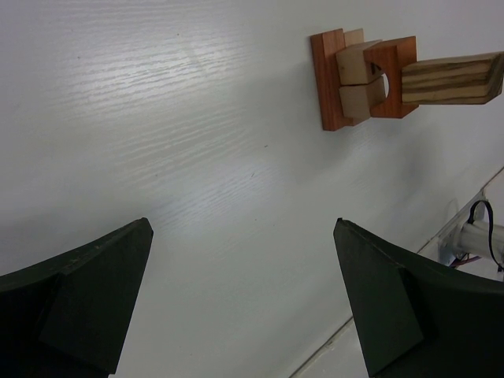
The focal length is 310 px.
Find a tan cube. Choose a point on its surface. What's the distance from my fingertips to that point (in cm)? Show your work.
Where the fingertips would meet: pixel (240, 227), depth ≈ 14.9 cm
Tan cube: pixel (356, 71), depth ≈ 27.2 cm
Ahead = object depth - fingertip depth = 27.2 - 14.9 = 12.3 cm
Right of the fingertips ≈ 9.7 cm
Down from the fingertips ≈ -12.3 cm
Distance = sqrt(ahead^2 + right^2 + down^2) = sqrt(12.3^2 + 9.7^2 + (-12.3)^2) = 19.9 cm
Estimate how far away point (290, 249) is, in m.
0.318
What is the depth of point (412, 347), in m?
0.079
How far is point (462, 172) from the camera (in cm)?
55.3
